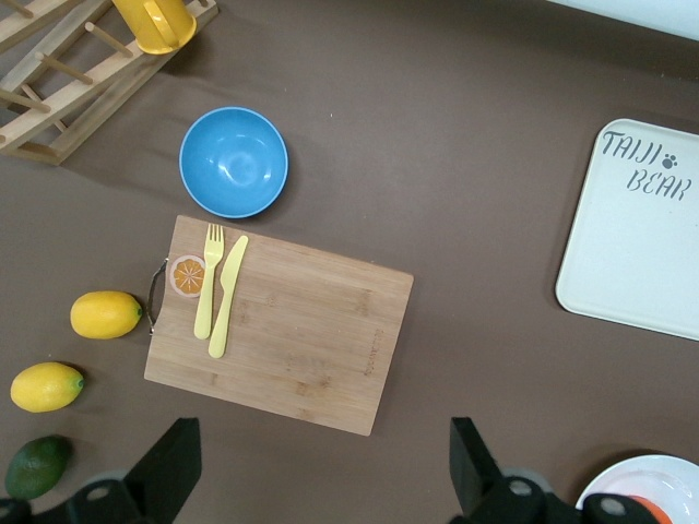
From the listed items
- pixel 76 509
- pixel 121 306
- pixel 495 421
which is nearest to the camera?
pixel 76 509

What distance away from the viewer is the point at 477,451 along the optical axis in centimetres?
12.3

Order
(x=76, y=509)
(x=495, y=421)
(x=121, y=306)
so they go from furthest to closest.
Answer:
1. (x=495, y=421)
2. (x=121, y=306)
3. (x=76, y=509)

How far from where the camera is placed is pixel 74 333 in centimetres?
59.8

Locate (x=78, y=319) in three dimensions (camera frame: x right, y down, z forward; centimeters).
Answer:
(-35.3, 6.8, 53.8)

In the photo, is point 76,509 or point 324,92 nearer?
point 76,509

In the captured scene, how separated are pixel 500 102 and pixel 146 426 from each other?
26.53 inches

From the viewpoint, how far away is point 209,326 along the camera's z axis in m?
0.579

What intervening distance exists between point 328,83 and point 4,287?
0.536 metres

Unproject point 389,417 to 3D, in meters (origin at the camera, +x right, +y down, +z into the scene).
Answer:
(0.052, 0.217, 0.606)

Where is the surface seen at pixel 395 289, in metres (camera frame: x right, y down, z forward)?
(0.058, 0.031, 0.574)

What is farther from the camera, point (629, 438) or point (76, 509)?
point (629, 438)

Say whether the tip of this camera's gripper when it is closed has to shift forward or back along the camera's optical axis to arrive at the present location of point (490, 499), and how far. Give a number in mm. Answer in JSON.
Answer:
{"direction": "back", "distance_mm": 63}

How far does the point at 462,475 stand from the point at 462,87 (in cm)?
54.1

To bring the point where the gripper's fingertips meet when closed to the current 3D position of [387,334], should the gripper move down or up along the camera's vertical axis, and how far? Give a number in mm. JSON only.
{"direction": "down", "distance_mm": 31}

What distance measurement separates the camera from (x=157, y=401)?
60.6cm

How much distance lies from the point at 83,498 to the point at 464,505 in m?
0.104

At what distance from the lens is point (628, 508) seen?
93mm

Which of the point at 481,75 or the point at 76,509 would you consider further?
the point at 481,75

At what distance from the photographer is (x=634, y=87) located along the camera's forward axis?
1.844 feet

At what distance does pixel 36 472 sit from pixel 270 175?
49.8 cm

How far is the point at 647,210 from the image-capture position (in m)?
0.576

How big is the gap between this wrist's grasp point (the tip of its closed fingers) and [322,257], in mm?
416

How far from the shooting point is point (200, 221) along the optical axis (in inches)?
22.32

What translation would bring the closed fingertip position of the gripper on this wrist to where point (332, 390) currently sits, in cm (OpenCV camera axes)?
(-1.8, 11.0, 42.5)

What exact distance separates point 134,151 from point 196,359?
29.9cm

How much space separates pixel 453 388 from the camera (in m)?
0.602
